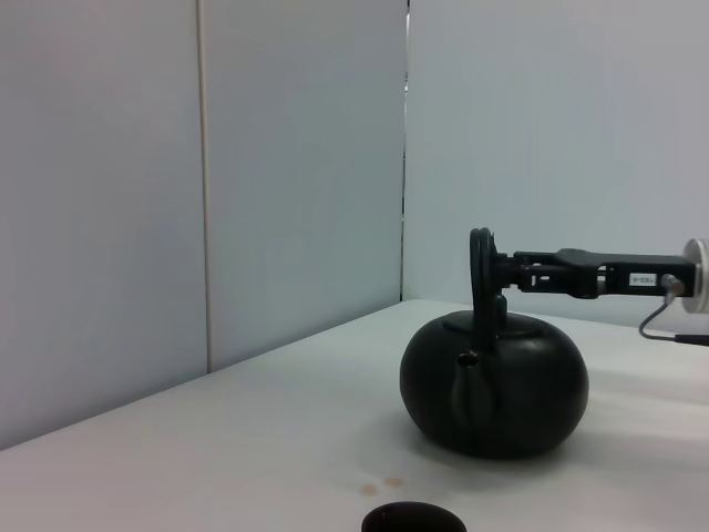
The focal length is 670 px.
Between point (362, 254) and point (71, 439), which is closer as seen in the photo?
point (71, 439)

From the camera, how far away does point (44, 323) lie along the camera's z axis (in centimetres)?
50.6

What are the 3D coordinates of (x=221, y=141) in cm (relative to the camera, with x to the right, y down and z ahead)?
(-11.8, -12.0, 63.5)

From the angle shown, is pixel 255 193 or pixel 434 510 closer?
pixel 434 510

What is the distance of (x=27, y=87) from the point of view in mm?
472

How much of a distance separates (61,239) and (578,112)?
0.62 metres

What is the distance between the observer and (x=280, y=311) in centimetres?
74.8

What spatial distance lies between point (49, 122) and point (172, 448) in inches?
9.86

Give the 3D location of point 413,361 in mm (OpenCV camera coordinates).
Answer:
(47, 65, 473)

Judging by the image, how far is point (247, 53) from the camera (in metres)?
0.65

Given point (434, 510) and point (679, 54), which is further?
point (679, 54)

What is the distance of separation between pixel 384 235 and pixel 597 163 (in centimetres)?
28.5

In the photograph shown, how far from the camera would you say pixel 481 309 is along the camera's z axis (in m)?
0.45

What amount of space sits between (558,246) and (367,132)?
11.36 inches

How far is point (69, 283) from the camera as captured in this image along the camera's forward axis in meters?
0.52

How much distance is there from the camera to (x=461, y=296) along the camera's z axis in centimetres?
95.9

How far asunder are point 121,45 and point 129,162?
0.09m

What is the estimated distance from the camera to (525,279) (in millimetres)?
458

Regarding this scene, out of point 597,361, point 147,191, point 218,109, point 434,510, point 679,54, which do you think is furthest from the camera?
point 679,54

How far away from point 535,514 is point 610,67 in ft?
1.96

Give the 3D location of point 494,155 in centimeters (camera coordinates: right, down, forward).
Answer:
(19.6, -15.0, 89.7)

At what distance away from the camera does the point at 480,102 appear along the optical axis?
89.5 cm

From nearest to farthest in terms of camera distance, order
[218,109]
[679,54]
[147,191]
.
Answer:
[147,191], [218,109], [679,54]
